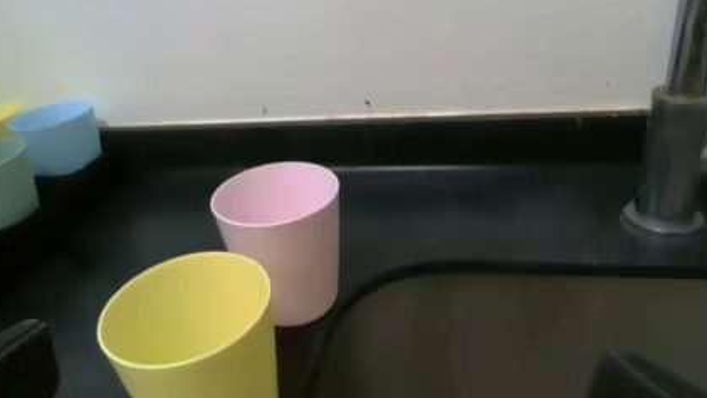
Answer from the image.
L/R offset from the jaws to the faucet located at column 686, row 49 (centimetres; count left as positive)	-22.0
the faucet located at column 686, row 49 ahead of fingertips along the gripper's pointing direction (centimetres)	26.7
